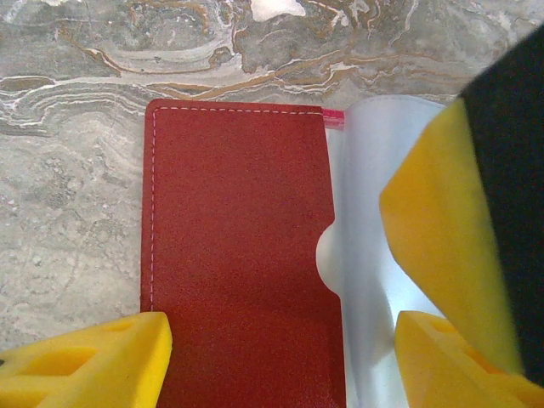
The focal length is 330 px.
less depth (the red card holder at (238, 255) vs the point at (393, 68)): The red card holder at (238, 255).
the point at (393, 68) / the red card holder at (238, 255) distance: 3.8 inches.
distance from the point at (72, 341) to the point at (311, 259): 2.6 inches.
estimated 3D distance, the point at (399, 101) to the point at (303, 165): 1.8 inches.
the point at (372, 218) z distance from camera: 4.2 inches.
the point at (399, 101) z-depth: 4.9 inches.
